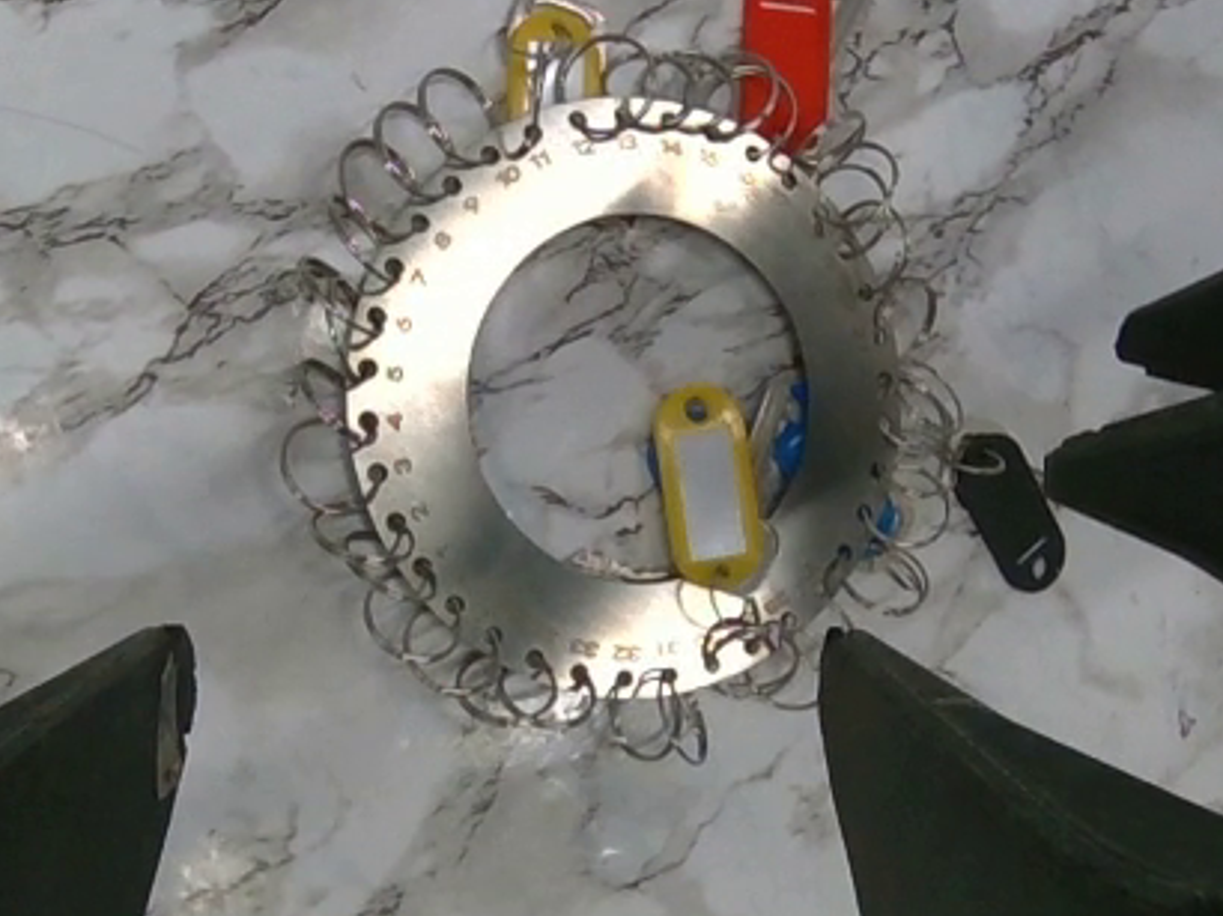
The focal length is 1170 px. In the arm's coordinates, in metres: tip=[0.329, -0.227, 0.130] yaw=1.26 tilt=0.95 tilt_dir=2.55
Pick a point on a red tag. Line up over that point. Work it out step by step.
Red tag: at (786, 4)
Where the gripper would land: (336, 606)
Error right in the image ≈ 0.110 m
Error up in the image ≈ 0.146 m
Image right, in the arm's axes = (cos(yaw), sin(yaw)) = (cos(1.26), sin(1.26)) = (0.306, 0.952)
Image up, in the arm's axes = (-sin(yaw), cos(yaw)) = (-0.952, 0.306)
Move = error right · image right + error up · image up = 0.110 · (0.306, 0.952) + 0.146 · (-0.952, 0.306) = (-0.105, 0.149) m
Target = tip + move = (0.329, -0.227) + (-0.105, 0.149) = (0.224, -0.078) m
Distance to move = √((-0.105)² + 0.149²) = 0.182 m
Lined up to begin with (within 0.02 m)? 0.182 ≥ 0.02, so no
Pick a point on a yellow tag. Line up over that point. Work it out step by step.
Yellow tag: at (705, 463)
Where the gripper would land: (336, 606)
Error right in the image ≈ 0.085 m
Error up in the image ≈ 0.032 m
Image right, in the arm's axes = (cos(yaw), sin(yaw)) = (cos(1.26), sin(1.26)) = (0.306, 0.952)
Image up, in the arm's axes = (-sin(yaw), cos(yaw)) = (-0.952, 0.306)
Move = error right · image right + error up · image up = 0.085 · (0.306, 0.952) + 0.032 · (-0.952, 0.306) = (-0.004, 0.091) m
Target = tip + move = (0.329, -0.227) + (-0.004, 0.091) = (0.325, -0.136) m
Distance to move = √((-0.004)² + 0.091²) = 0.091 m
Lined up to begin with (within 0.02 m)? 0.091 ≥ 0.02, so no
